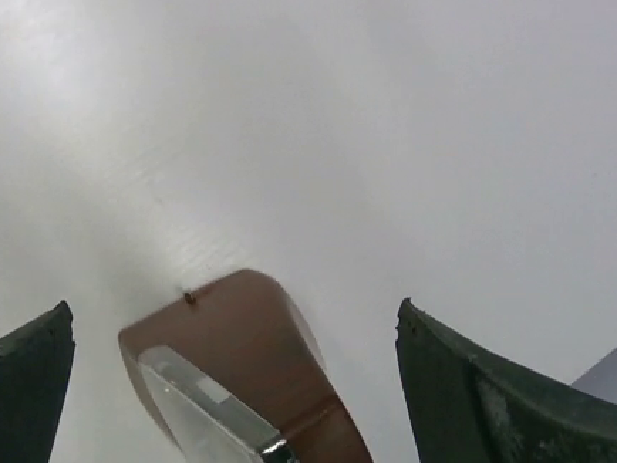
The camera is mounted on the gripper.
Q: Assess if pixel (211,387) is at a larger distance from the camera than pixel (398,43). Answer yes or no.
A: no
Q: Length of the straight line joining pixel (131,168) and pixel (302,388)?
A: 210 millimetres
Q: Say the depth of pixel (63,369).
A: 135 millimetres
